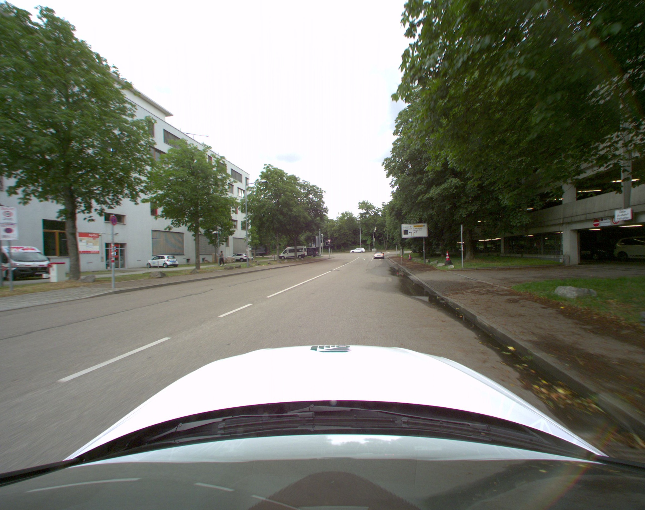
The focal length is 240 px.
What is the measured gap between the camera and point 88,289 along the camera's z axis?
960cm

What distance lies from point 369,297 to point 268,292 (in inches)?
150

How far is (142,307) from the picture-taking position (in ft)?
22.2

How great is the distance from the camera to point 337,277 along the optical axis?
595 inches

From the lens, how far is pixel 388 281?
42.3 feet

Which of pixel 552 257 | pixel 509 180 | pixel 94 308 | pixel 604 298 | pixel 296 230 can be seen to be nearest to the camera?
pixel 604 298

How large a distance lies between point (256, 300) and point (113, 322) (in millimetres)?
3418

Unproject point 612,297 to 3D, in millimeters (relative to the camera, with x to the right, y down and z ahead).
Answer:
(6852, 1047, 5795)

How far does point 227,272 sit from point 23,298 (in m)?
10.4

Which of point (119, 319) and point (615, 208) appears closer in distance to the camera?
point (119, 319)

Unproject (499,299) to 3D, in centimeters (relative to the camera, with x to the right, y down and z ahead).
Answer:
(498, 131, 697)

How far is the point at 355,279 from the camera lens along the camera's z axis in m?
14.1

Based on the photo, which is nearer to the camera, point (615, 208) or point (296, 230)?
point (615, 208)

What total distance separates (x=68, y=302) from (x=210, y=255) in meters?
38.7

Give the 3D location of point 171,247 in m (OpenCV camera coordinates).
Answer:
(-22.92, -0.85, 35.48)

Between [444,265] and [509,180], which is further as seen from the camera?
[444,265]

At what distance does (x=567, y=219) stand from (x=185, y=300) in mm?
20790

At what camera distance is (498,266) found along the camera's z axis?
15.7 meters

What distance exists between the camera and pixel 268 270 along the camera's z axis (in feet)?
70.2

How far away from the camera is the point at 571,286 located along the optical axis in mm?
6466

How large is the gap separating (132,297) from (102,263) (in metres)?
25.1

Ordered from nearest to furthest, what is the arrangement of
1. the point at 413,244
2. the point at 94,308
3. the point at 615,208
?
1. the point at 94,308
2. the point at 615,208
3. the point at 413,244

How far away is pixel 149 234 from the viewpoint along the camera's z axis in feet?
105
